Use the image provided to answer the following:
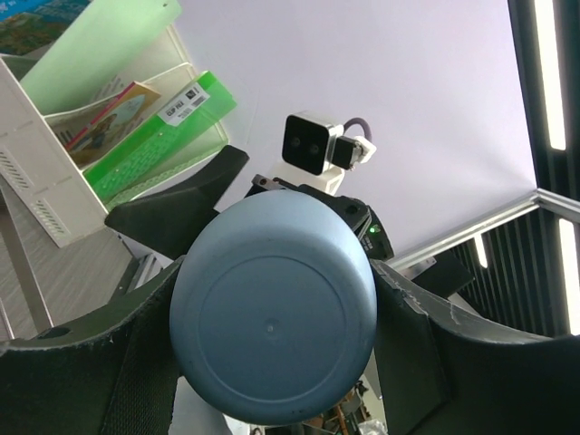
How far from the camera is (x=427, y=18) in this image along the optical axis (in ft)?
2.334

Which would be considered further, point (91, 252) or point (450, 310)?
point (91, 252)

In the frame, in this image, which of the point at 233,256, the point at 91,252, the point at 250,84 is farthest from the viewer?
the point at 250,84

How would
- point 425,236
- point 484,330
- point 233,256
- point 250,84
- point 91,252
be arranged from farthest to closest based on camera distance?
1. point 425,236
2. point 250,84
3. point 91,252
4. point 233,256
5. point 484,330

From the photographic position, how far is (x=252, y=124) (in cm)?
73.7

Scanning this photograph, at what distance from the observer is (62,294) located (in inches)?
18.73

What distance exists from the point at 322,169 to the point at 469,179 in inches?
27.55

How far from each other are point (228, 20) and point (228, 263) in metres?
0.696

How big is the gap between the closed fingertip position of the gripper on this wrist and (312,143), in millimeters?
157

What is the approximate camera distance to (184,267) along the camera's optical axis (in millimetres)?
97

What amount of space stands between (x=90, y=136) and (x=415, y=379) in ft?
2.029

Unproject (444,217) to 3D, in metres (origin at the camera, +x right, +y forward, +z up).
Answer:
(0.380, 0.878, 0.006)

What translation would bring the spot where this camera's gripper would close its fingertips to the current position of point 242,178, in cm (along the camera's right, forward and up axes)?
(-10.1, 62.1, 10.8)

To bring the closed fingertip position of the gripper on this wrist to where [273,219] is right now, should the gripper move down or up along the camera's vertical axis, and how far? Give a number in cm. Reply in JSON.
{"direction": "up", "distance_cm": 1.8}

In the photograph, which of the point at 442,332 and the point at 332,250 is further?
the point at 332,250

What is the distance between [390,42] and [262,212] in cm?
74.2

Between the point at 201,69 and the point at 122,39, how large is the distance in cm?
16.7

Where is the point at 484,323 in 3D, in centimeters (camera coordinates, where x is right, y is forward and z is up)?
(4.3, 7.8, -2.3)

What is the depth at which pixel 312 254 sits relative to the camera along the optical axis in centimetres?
9.3

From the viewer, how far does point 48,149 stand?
465 millimetres

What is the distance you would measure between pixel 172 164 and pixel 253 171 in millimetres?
181

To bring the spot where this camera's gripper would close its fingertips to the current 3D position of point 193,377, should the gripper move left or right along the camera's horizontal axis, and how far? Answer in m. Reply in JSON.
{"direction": "left", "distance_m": 0.023}

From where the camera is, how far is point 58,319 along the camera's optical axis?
0.451 metres

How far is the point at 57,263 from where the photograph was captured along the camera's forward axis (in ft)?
1.624

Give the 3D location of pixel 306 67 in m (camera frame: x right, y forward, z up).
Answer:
(0.032, 0.713, 0.306)

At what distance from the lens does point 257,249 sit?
9.2 cm

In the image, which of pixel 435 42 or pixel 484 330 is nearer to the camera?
pixel 484 330
